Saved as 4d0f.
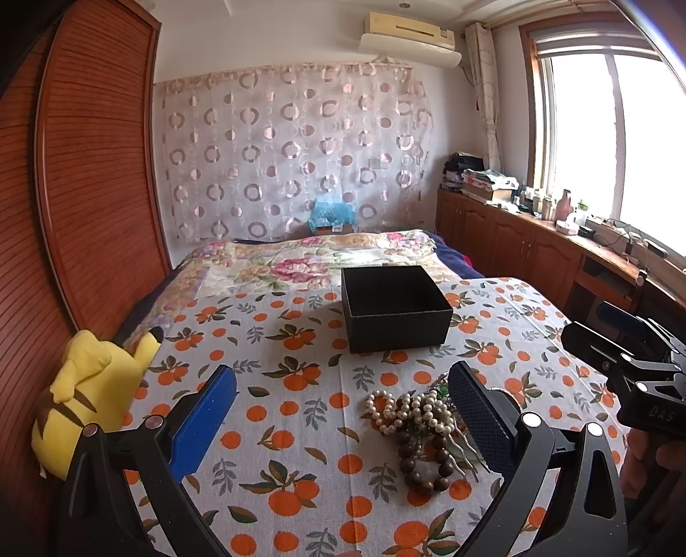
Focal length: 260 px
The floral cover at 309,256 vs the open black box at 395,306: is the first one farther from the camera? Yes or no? Yes
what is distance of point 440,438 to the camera ~20.1 cm
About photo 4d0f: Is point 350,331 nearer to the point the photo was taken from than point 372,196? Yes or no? Yes
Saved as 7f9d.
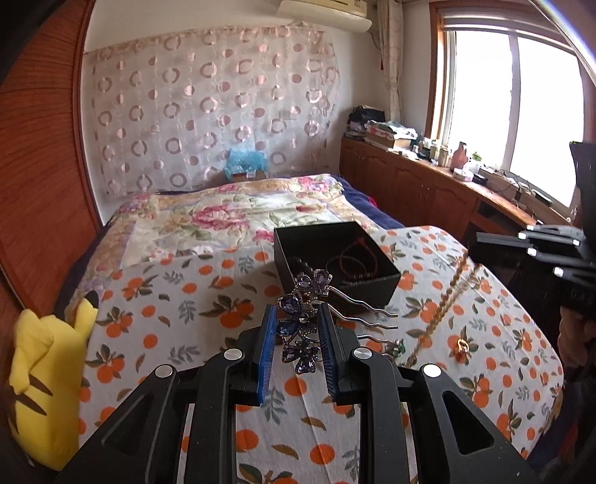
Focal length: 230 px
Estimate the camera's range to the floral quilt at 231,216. ~105.2 cm
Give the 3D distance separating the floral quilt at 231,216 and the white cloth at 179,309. ~85.1 cm
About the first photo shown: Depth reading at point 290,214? ~207.4 cm
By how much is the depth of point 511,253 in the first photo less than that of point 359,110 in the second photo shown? 39.1 cm
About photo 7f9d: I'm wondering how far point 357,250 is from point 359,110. ~206.5 cm
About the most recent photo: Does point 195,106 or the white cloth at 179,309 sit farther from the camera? Point 195,106
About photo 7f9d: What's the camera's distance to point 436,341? ~23.1 cm
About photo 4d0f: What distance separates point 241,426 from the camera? ~22.2 cm
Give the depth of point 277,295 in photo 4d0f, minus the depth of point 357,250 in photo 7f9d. 10.7 cm
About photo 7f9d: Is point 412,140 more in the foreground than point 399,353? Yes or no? No
